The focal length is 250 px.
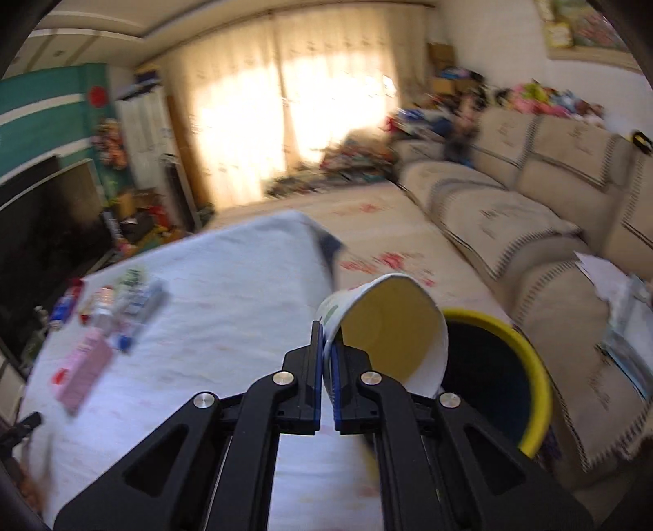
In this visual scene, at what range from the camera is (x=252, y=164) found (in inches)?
100.47

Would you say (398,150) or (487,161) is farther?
(398,150)

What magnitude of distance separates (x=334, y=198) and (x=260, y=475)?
2191 millimetres

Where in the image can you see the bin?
[531, 368]

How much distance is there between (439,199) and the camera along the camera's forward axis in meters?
1.294

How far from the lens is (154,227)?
1.887m

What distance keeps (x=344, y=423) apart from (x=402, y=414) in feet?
0.056

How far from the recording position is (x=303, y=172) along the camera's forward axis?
2511mm

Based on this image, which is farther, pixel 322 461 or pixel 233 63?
pixel 233 63

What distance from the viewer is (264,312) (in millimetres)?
280

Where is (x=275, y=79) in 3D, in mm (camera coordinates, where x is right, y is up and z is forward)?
(-509, 1966, 2054)

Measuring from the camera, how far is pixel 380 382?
2.92 inches

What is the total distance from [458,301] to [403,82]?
2.442 meters

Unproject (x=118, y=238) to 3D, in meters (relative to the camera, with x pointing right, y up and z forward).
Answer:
(-1.677, 0.237, 1.540)

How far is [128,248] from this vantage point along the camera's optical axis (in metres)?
1.532

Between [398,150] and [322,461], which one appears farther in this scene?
[398,150]

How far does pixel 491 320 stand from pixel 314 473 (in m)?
0.264

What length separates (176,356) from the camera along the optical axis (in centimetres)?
23.7
